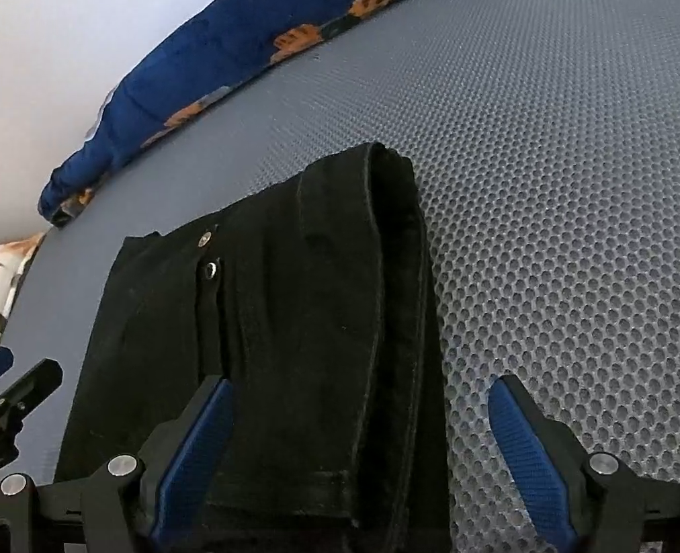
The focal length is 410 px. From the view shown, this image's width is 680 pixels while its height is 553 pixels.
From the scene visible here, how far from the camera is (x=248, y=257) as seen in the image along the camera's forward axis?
17.9cm

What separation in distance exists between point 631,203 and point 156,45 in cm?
62.8

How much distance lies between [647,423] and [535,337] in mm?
55

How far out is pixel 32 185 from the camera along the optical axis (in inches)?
28.48

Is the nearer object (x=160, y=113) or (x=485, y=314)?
(x=485, y=314)

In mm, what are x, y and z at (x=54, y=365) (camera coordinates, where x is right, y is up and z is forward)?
(-171, -54, 201)

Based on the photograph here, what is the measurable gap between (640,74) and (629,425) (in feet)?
0.672

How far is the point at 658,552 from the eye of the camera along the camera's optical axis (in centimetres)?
7.9

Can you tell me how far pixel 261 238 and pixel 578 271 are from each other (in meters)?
0.135

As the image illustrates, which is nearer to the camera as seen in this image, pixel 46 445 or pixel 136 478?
pixel 136 478

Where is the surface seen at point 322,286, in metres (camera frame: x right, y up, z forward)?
(-0.007, -0.004, 0.152)

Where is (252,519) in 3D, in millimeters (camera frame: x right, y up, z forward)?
(-29, -78, 115)

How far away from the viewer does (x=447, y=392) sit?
5.99 inches

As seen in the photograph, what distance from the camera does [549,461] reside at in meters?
0.071

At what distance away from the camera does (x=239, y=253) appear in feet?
0.603

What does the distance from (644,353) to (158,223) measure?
0.400 meters

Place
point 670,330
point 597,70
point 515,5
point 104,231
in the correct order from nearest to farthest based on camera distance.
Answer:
point 670,330 < point 597,70 < point 515,5 < point 104,231

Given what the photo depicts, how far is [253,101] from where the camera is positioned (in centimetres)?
42.7

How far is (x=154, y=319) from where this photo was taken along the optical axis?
20.3 centimetres

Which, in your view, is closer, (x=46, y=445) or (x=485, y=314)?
(x=485, y=314)

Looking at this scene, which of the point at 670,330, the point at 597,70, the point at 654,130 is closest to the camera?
the point at 670,330

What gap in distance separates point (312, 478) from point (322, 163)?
0.120m

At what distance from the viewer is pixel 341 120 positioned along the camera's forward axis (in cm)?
30.5
